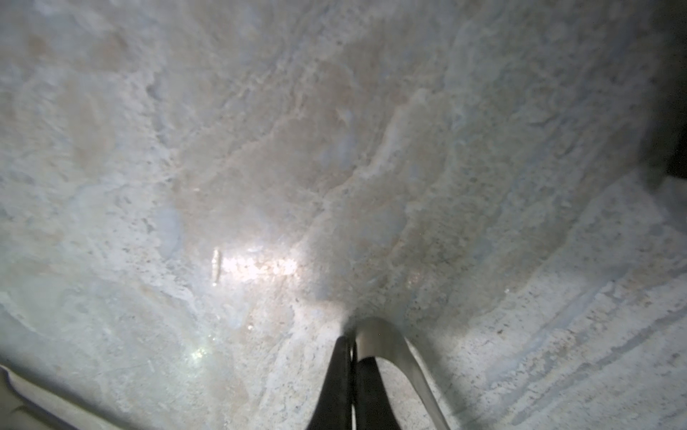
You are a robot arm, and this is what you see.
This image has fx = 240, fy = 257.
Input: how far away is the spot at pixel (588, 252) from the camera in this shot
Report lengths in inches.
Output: 3 inches
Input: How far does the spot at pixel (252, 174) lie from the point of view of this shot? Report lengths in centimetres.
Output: 8 centimetres
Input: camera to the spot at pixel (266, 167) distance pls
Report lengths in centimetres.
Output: 8 centimetres
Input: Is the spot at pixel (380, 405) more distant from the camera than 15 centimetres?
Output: Nope
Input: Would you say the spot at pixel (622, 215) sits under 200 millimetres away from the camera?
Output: Yep
